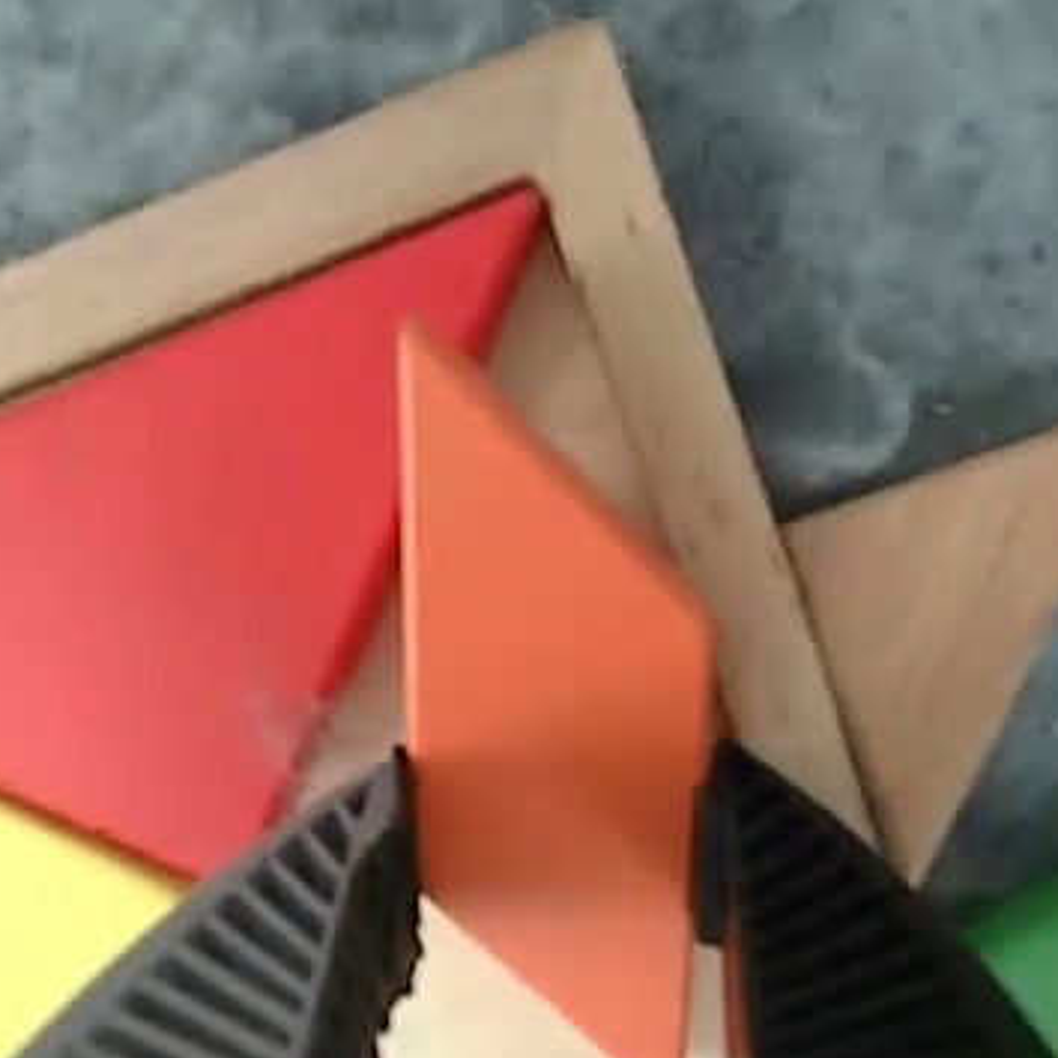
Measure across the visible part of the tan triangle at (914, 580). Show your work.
True size ~ 2.4 cm
Edges: (794, 520), (1040, 643)
Size in the image = sqrt((1040 - 794)**2 + (643 - 520)**2) = 275 px
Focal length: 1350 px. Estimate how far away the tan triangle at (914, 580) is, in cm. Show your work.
Distance = focal length * true size / size in the image = 1350 * 2.4 / 275 = 11.8 cm
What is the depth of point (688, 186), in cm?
12.3
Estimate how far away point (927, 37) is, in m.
0.118
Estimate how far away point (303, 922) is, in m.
0.103
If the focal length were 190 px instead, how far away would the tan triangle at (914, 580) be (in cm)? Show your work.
Distance = focal length * true size / size in the image = 190 * 2.4 / 275 = 1.7 cm
